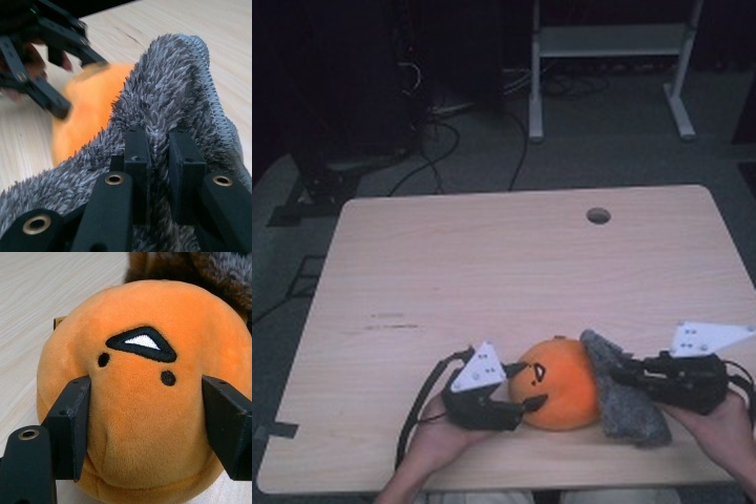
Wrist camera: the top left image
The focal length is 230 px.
Tell me the distance from the viewpoint to point 174,69. (in centimeters) Answer in JSON.
=> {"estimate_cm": 9.9}
Looking at this photo, is point 33,103 farther from the camera than the plush at 89,110? Answer in JSON.
=> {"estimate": true}
How far is point 52,93 from me, looking through this camera? (in centimeters) Answer in JSON.
=> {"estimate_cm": 18.1}
camera to point 241,21 distance pls
(in centimeters) Answer in JSON.
=> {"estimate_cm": 42.2}
how far is it point 174,69 to the plush at 89,110
(in centimeters) Answer in JSON.
=> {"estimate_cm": 9.0}
